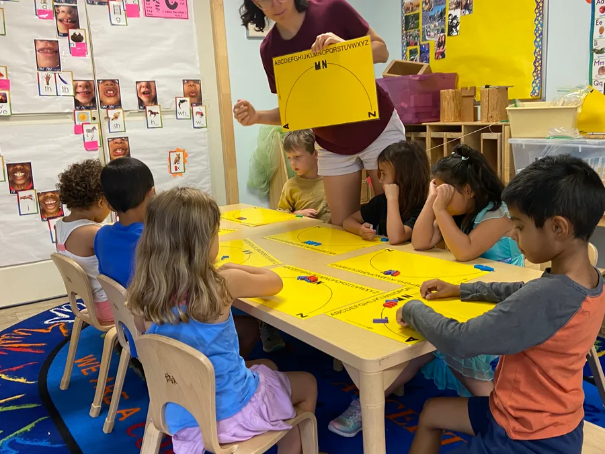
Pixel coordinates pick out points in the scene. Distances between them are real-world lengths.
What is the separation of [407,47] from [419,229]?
9.38ft

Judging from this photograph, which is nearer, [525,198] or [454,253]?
[525,198]

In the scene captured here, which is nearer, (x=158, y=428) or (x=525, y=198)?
(x=525, y=198)

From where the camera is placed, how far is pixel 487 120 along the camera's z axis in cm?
346

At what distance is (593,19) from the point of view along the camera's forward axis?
10.3 feet

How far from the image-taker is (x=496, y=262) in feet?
5.74

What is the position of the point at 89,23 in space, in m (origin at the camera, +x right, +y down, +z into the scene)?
(-1.33, -1.28, 3.79)

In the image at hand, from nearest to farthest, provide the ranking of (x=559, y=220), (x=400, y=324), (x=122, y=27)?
(x=559, y=220) → (x=400, y=324) → (x=122, y=27)

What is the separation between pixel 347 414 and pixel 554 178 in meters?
1.20

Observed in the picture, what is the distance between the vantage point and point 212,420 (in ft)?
4.12

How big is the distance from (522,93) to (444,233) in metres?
2.13

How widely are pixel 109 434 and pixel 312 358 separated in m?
0.90

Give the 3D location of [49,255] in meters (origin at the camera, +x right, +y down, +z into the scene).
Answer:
(-1.62, 0.19, 3.89)

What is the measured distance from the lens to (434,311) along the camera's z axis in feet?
4.10

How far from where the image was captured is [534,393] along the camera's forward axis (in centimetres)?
114

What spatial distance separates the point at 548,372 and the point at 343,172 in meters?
1.46

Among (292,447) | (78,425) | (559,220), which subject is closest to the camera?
(559,220)

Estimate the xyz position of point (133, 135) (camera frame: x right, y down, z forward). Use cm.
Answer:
(-113, -61, 402)

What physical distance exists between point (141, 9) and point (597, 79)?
9.36 feet

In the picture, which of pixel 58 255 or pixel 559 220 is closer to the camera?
pixel 559 220

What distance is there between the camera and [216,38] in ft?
13.9

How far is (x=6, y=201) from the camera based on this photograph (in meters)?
3.69

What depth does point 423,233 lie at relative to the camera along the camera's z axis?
77.6 inches
